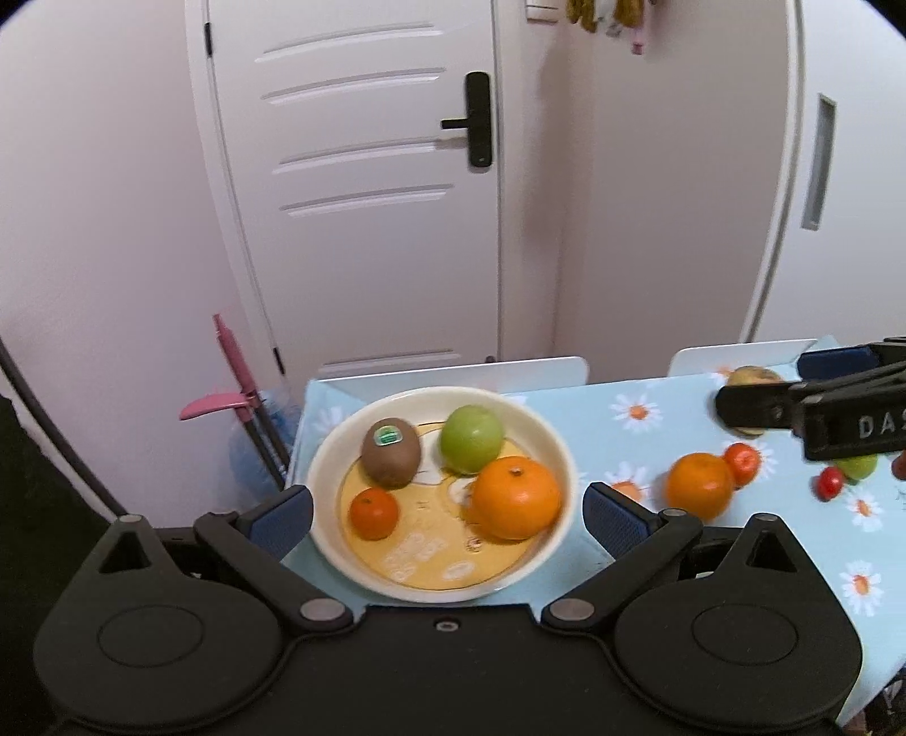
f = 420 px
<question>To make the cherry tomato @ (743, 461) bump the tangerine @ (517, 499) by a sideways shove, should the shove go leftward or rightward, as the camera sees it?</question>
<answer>leftward</answer>
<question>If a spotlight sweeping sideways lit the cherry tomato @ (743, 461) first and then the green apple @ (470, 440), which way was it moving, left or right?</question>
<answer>left</answer>
